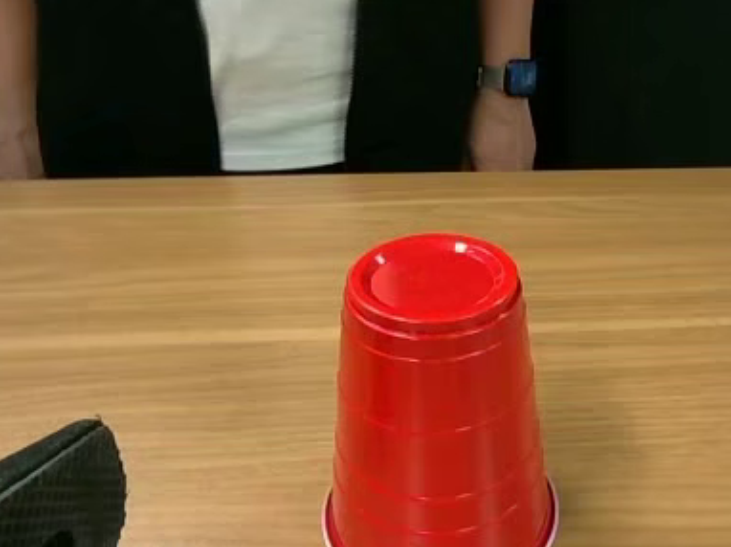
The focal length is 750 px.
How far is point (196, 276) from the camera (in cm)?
48.6
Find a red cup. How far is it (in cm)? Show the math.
Location: (441, 511)
Opposite edges: (337, 422), (536, 422)
Span in the image = 536 − 337 = 199 px
Actual span ≈ 7.4 cm
Distance = focal length × actual span / span in the image = 750 × 7.4 / 199 = 27.9 cm
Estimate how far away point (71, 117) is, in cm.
68.4
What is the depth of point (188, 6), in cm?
63.7
